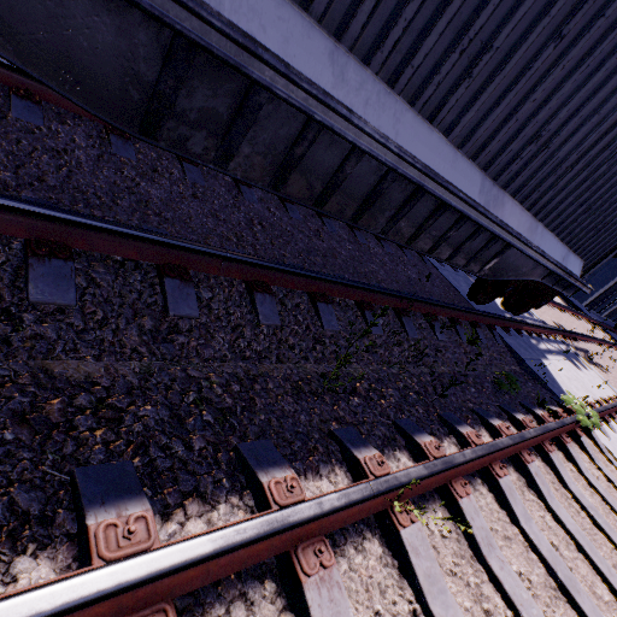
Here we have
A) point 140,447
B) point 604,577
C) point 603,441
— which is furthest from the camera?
point 603,441

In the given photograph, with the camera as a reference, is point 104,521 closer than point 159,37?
Yes

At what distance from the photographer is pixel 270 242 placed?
13.8 feet

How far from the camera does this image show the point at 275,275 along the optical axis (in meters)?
3.45

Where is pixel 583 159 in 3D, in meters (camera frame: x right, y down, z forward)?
(3.15, -1.70, 4.68)

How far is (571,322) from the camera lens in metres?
17.5

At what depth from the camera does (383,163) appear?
2.95 meters

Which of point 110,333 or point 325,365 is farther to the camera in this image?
point 325,365

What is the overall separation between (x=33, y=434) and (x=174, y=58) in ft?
6.10

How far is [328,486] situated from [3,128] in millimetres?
3446

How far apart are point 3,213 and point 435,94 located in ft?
9.85

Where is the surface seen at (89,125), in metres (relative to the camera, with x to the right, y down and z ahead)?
(-2.11, -1.74, 3.72)

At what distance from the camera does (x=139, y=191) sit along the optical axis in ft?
11.1

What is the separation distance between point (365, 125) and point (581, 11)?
1987 mm

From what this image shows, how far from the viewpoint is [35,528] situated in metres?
1.27

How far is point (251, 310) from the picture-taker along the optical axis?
3113 millimetres

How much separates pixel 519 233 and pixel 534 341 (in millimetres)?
4720

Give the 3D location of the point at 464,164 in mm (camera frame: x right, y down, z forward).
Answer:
(1403, -1294, 3634)

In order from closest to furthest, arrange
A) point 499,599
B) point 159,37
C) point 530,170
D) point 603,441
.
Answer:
point 159,37 → point 499,599 → point 530,170 → point 603,441

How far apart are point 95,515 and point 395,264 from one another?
19.5 feet

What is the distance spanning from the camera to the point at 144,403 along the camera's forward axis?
1.98 metres

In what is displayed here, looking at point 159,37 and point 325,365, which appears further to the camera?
point 325,365

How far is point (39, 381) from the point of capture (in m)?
1.75
